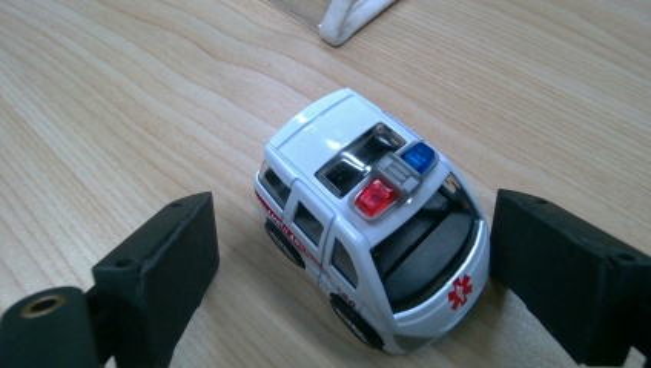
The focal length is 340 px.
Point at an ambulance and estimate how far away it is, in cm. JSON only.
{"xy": [369, 223], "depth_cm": 6.5}
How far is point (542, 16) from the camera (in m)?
0.155
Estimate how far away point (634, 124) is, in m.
0.124
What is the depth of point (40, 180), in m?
0.113
